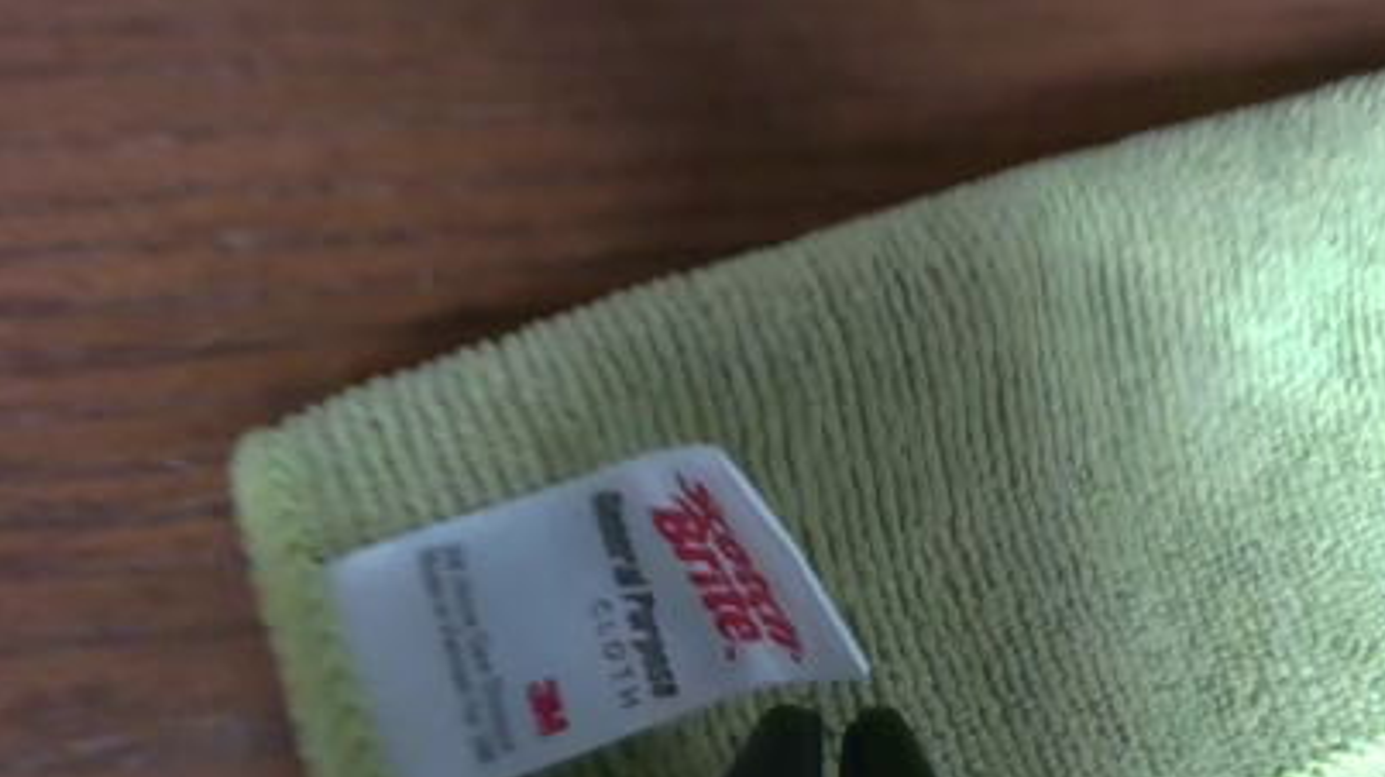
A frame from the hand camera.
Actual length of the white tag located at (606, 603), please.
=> About 1.6 inches
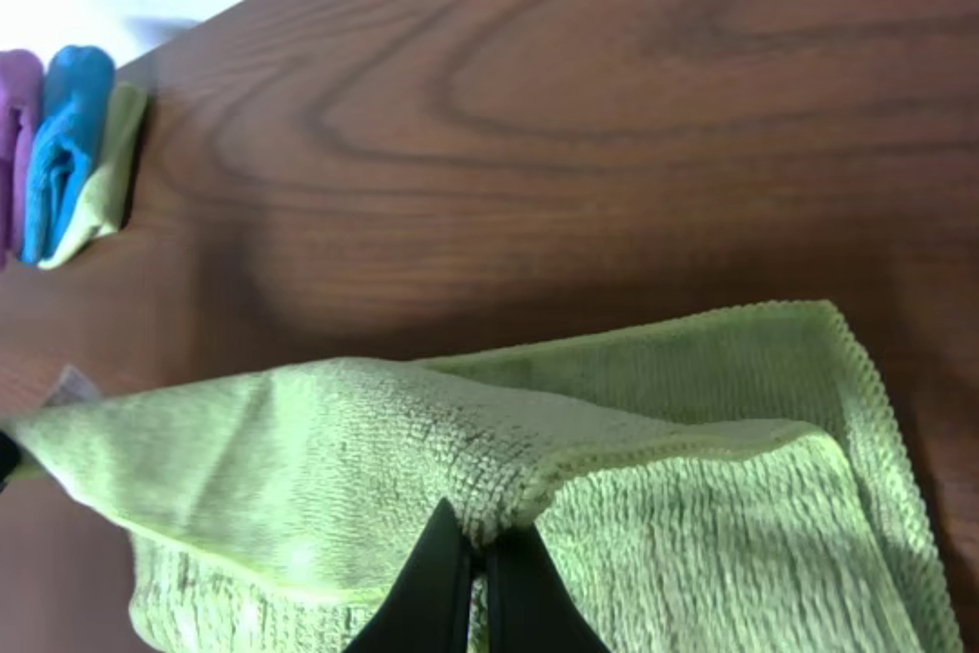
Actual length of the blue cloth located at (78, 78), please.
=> About 6.8 inches
